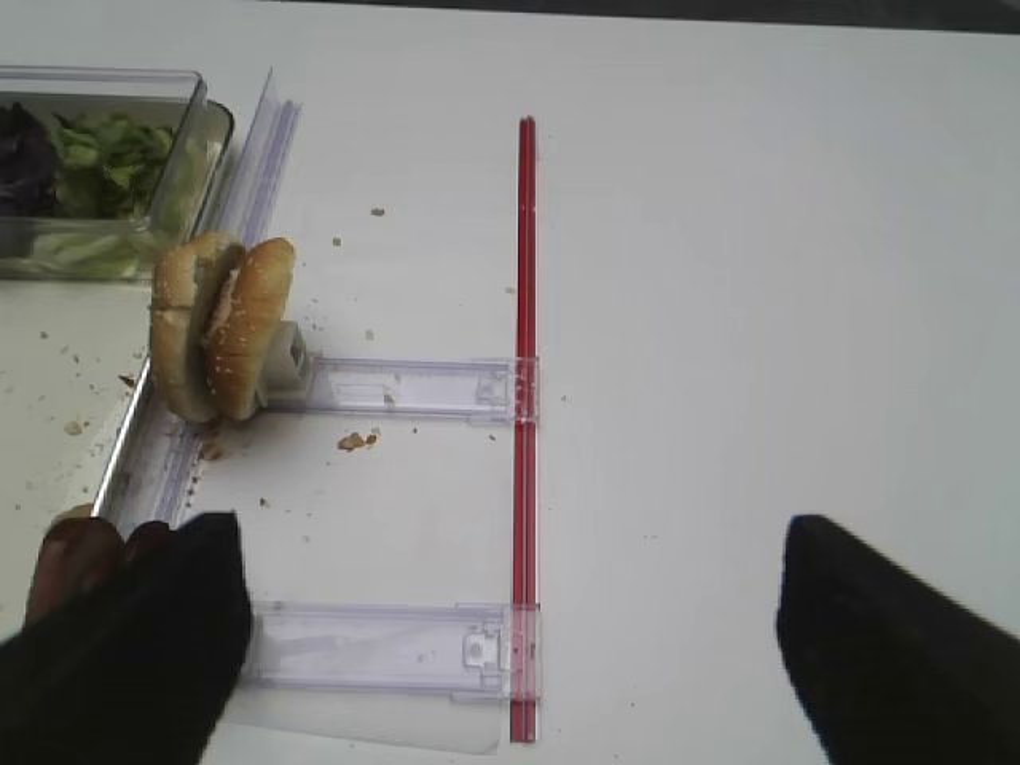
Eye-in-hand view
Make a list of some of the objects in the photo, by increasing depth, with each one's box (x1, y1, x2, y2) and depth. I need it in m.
red strip: [510, 118, 537, 743], 0.311 m
clear plastic rail: [242, 602, 540, 701], 0.327 m
sesame bread bun: [204, 239, 295, 421], 0.331 m
bread crumb: [336, 432, 367, 453], 0.384 m
clear plastic rail: [269, 359, 537, 424], 0.406 m
clear plastic container: [0, 67, 233, 279], 0.457 m
purple leafy vegetable: [0, 104, 59, 217], 0.462 m

